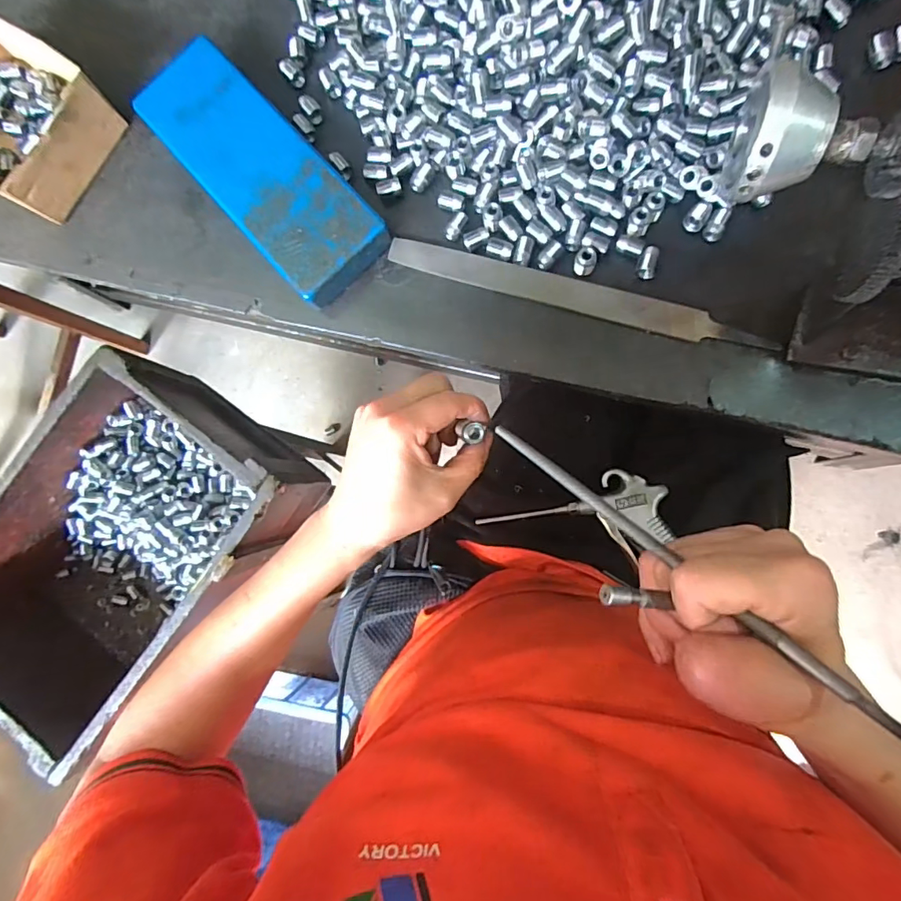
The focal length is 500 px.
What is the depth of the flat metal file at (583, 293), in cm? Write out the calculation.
Endpoints: (389, 249), (780, 348)
Actual size ≈ 31.1 cm
Size in the image = √((780 - 389)² + (348 - 249)²) = 403 px
Depth = focal length · actual size / size in the image = 500 · 31.1 / 403 = 38.6 cm
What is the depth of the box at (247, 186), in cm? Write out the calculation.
Endpoints: (163, 69), (359, 277)
Actual size ≈ 23.7 cm
Size in the image = √((359 - 163)² + (277 - 69)²) = 286 px
Depth = focal length · actual size / size in the image = 500 · 23.7 / 286 = 41.4 cm
